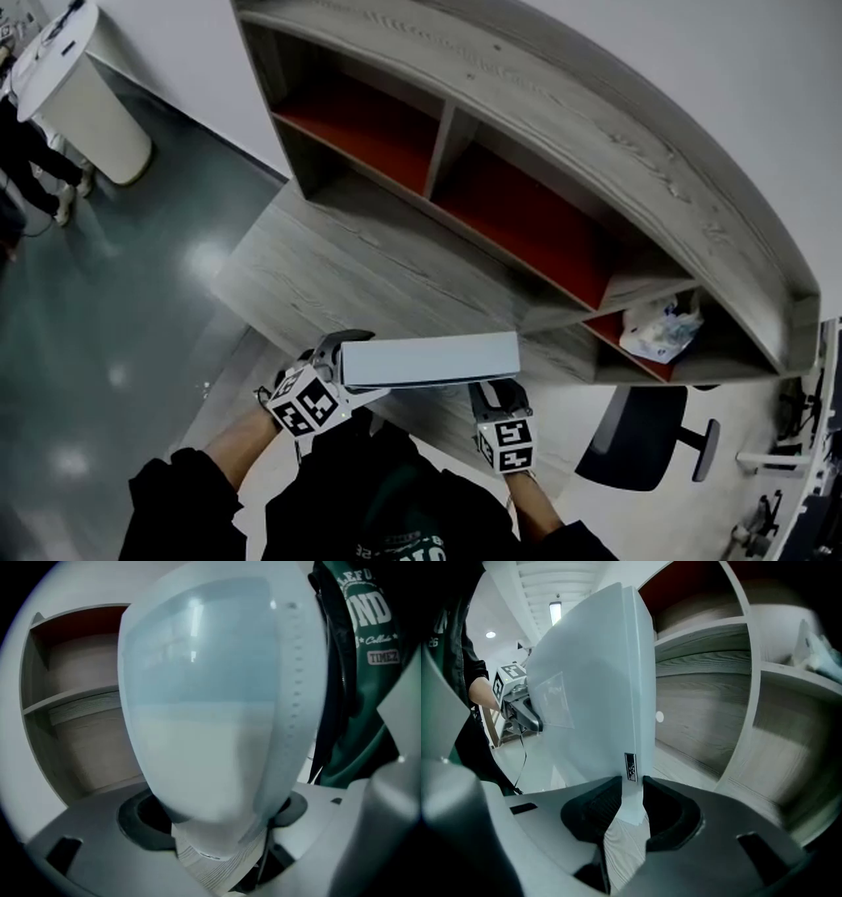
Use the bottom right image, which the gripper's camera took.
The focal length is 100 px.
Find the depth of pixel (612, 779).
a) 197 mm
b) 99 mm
b) 99 mm
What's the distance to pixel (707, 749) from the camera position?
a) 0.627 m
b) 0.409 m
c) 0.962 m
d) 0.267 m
d) 0.267 m
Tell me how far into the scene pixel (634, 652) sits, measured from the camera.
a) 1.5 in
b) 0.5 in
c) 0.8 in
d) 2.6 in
d) 2.6 in
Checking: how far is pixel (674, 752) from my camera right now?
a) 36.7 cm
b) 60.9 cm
a) 36.7 cm
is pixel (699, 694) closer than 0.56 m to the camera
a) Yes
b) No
a) Yes
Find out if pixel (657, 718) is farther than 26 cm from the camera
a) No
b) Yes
b) Yes
